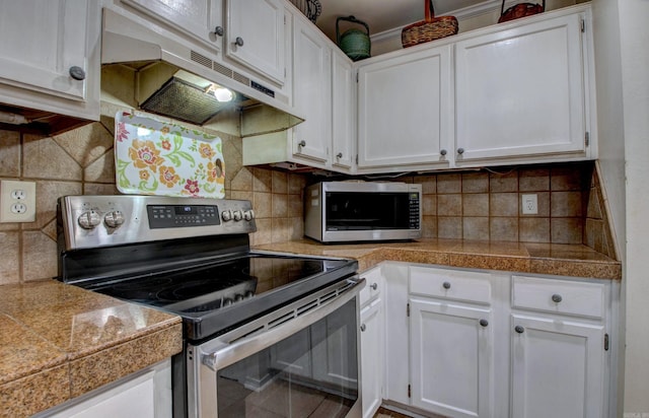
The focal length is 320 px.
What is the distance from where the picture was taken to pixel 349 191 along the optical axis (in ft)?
5.58

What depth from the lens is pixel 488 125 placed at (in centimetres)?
165

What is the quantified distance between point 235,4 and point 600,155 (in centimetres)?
166

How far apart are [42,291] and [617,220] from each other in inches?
73.5

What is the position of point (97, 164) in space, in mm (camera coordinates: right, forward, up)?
(-756, 1061, 147)

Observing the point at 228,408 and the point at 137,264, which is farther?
the point at 137,264

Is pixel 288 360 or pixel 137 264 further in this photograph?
pixel 137 264

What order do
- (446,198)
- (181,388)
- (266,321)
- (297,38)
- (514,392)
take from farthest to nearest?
(446,198)
(297,38)
(514,392)
(266,321)
(181,388)

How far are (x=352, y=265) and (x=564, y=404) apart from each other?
0.99 metres

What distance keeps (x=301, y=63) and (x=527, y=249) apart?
142 centimetres

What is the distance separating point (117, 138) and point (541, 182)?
204cm

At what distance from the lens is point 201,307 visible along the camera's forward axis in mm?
667

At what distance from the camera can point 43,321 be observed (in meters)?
0.57

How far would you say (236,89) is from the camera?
104cm

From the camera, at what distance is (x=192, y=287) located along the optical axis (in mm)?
881

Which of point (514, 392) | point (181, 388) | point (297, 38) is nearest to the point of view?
point (181, 388)

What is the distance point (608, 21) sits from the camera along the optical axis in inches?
49.1

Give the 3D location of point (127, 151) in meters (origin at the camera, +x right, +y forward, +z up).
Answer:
(-0.68, 1.10, 0.20)

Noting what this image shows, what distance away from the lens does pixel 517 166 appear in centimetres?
178

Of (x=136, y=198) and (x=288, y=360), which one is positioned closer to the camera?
(x=288, y=360)

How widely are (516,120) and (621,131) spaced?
0.49m

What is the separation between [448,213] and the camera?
6.59 ft

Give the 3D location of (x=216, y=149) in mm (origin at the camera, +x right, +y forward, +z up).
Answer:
(-486, 1431, 267)
